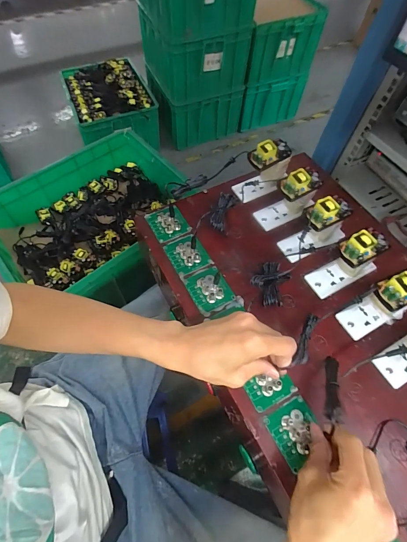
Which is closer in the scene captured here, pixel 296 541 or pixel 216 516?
pixel 296 541

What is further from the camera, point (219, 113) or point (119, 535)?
point (219, 113)

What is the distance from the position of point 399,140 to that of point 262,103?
51.83 inches

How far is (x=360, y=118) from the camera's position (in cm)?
57.0

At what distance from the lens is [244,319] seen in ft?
1.17

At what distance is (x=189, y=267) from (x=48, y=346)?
237mm

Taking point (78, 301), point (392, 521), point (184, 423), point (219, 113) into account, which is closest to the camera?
point (392, 521)

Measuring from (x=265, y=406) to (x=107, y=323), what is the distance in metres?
0.23

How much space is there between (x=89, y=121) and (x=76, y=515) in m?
1.51

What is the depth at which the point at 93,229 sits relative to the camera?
0.88m

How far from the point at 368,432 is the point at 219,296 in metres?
0.26

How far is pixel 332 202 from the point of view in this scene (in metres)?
0.46

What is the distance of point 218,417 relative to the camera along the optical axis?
1.09 meters

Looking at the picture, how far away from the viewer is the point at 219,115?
1.64 m

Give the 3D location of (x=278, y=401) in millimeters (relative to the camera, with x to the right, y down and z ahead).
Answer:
(98, 171, 419)

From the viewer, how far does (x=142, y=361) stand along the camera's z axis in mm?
656

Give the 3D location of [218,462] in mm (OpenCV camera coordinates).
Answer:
(45, 624, 1039)

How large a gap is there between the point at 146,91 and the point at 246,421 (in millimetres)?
1652

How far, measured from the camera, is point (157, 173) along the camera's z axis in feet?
3.22

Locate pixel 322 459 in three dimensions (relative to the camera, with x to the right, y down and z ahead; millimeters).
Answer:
(127, 202, 347)

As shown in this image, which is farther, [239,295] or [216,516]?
[216,516]

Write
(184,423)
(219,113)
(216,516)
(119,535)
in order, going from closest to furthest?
(119,535) < (216,516) < (184,423) < (219,113)

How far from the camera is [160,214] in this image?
0.55m
